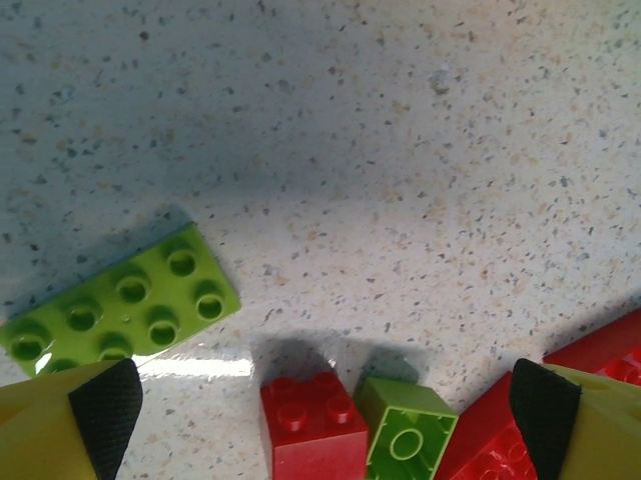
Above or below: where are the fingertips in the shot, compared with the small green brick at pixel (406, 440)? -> In the shot, the fingertips are above the small green brick at pixel (406, 440).
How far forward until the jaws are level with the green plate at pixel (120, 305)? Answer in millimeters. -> Roughly 26 millimeters.
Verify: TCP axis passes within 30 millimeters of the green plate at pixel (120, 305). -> Nope
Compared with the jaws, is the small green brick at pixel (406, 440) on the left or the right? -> Right, I think.
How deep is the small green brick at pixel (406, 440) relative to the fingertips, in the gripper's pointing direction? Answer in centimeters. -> Around 2.9 centimeters forward.
